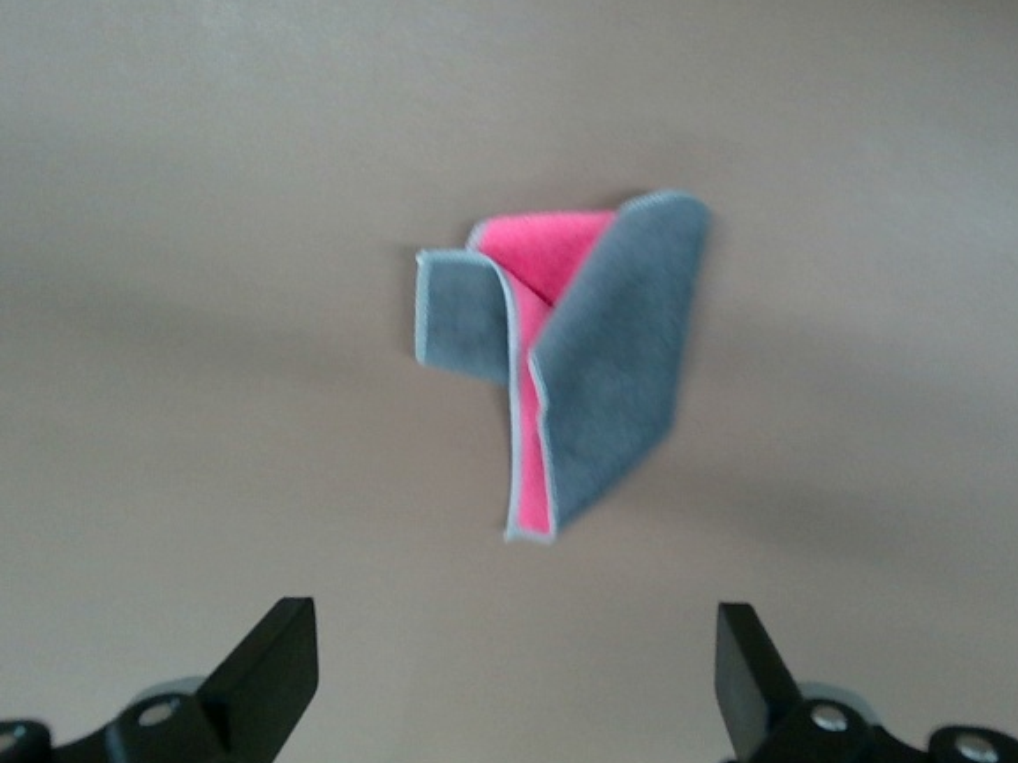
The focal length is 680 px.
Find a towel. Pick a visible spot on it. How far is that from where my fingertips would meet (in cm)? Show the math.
Where the fingertips would meet: at (523, 615), depth: about 16.4 cm
Towel: at (560, 307), depth: about 37.4 cm
Forward = object depth - fingertip depth = 37.4 - 16.4 = 21.0 cm
Right of the fingertips: about 0.7 cm
Down from the fingertips: about -9.3 cm
Total distance = sqrt(forward^2 + right^2 + down^2) = sqrt(21.0^2 + 0.7^2 + (-9.3)^2) = 23.0 cm
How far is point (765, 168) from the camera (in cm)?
37.9
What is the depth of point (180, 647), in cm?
46.7
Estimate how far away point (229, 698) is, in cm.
11.3
